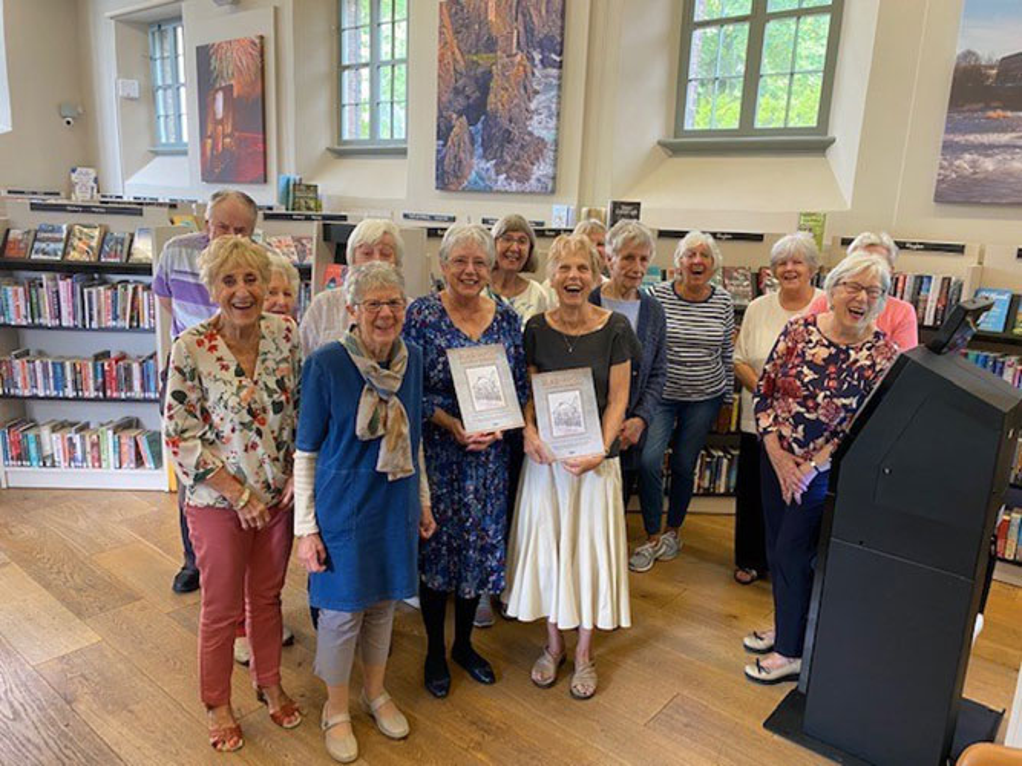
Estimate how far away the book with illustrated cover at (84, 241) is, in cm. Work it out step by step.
Endpoints: (65, 243), (102, 243)
True size ≈ 20.0 cm
Apparent size = 102 − 65 = 37 px
Focal length ≈ 710 px
Depth = focal length × true size ÷ apparent size = 710 × 20.0 ÷ 37 = 383.8 cm
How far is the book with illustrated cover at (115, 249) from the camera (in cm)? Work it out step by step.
Endpoints: (100, 247), (129, 247)
True size ≈ 15.9 cm
Apparent size = 129 − 100 = 29 px
Depth = focal length × true size ÷ apparent size = 710 × 15.9 ÷ 29 = 389.3 cm
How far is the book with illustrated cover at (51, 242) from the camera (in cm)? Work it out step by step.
Endpoints: (32, 242), (66, 242)
True size ≈ 18.6 cm
Apparent size = 66 − 32 = 34 px
Depth = focal length × true size ÷ apparent size = 710 × 18.6 ÷ 34 = 388.4 cm
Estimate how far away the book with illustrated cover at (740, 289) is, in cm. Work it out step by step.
Endpoints: (738, 266), (738, 307)
True size ≈ 23.3 cm
Apparent size = 307 − 266 = 41 px
Depth = focal length × true size ÷ apparent size = 710 × 23.3 ÷ 41 = 403.5 cm
